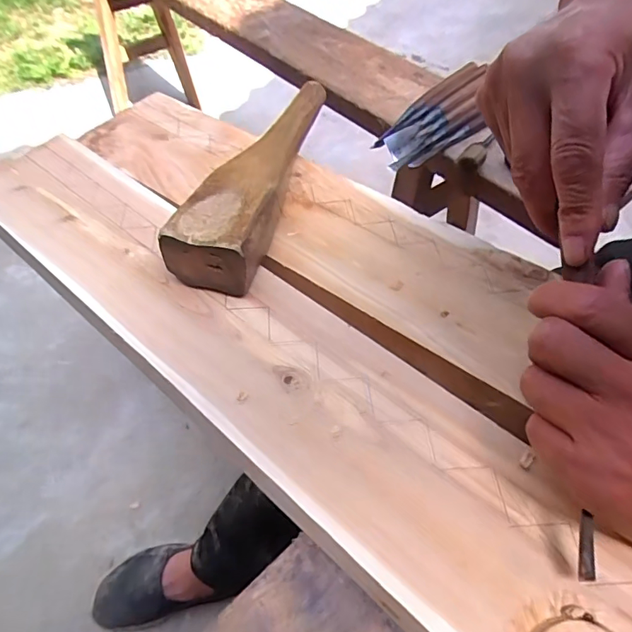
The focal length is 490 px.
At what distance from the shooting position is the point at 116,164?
473 mm

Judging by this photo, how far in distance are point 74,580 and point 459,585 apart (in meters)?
0.753

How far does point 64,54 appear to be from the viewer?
183.5 cm

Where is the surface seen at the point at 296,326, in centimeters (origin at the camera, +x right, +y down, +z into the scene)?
(-1.3, 0.7, 34.4)

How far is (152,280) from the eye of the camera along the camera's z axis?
37.5cm

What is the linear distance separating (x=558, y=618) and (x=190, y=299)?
11.44 inches

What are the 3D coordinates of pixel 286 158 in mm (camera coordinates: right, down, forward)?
(-26, -136, 425)

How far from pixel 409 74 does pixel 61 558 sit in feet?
3.113

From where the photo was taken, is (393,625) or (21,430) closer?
(393,625)

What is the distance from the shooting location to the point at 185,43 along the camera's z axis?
189.3 cm

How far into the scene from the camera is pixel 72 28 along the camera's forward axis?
1994mm

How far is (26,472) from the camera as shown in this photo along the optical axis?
0.889 meters

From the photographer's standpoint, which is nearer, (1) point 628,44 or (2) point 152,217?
(1) point 628,44

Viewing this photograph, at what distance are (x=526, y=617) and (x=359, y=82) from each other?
2.327 ft

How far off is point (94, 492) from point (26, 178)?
0.611 m

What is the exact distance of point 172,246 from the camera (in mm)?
340

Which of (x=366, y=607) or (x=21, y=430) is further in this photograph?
(x=21, y=430)

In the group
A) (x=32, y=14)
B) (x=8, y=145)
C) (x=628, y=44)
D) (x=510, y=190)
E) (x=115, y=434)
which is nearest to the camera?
(x=628, y=44)

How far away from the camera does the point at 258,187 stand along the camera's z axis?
0.371 m

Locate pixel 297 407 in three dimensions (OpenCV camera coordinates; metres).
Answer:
(-0.012, 0.057, 0.307)

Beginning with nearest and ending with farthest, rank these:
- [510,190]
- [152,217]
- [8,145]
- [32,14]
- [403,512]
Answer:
[403,512] < [152,217] < [510,190] < [8,145] < [32,14]

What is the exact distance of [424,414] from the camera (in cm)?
30.1

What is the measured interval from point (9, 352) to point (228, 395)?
972 mm
